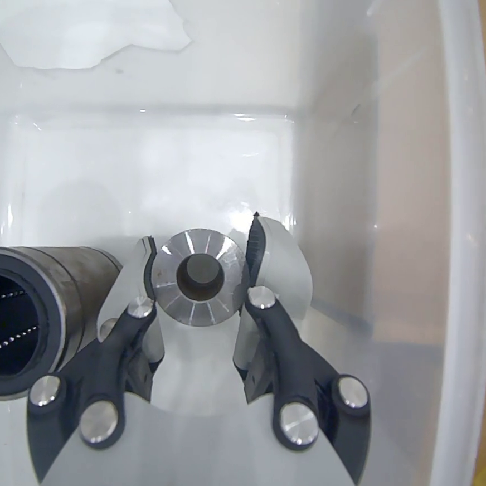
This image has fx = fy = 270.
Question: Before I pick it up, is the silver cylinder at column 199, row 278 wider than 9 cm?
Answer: Nope

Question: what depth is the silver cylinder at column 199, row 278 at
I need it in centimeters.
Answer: 10.7 cm

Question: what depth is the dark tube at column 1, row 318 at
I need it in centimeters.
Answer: 10.9 cm

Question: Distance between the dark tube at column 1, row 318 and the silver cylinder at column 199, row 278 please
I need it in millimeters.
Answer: 85 mm

